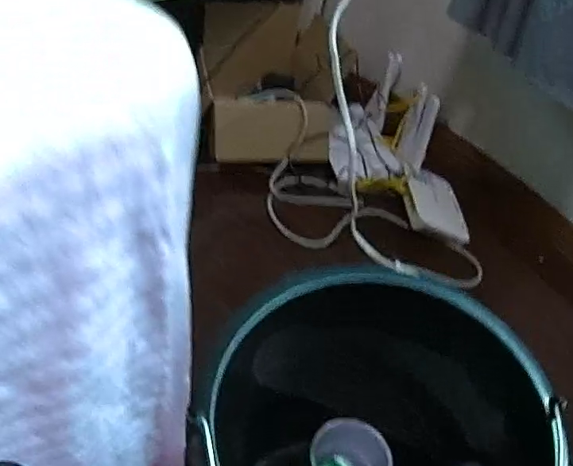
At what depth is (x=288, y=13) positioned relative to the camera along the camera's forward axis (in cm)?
93.9

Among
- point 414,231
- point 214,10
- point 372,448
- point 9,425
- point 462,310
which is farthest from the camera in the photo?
point 214,10

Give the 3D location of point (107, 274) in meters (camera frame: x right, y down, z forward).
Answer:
(-0.051, 0.011, 0.131)

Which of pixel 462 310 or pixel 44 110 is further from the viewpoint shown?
pixel 462 310

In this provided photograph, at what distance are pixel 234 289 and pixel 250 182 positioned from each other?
22.8 centimetres

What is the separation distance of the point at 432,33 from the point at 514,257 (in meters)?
0.437

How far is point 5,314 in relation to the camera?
0.112 m

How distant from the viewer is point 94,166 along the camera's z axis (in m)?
0.110

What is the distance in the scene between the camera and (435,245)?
0.762m

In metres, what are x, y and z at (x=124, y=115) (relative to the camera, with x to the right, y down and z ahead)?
(-0.038, -0.030, 0.112)

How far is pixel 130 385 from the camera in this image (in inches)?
6.84

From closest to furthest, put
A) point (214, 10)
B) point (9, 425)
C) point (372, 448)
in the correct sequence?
point (9, 425) → point (372, 448) → point (214, 10)

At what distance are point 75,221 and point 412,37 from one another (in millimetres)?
919

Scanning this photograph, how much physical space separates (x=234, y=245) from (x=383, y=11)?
23.12 inches

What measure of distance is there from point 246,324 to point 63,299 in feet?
0.596

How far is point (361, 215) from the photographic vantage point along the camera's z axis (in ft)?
2.554

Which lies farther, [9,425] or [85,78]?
[9,425]

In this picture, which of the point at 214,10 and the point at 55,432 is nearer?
the point at 55,432

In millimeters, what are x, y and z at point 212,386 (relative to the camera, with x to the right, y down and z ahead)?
(-41, 85, 259)

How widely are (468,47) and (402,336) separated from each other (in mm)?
662

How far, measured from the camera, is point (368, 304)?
0.354 metres

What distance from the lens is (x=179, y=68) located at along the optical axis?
0.120 meters

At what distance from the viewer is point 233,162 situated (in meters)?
0.839
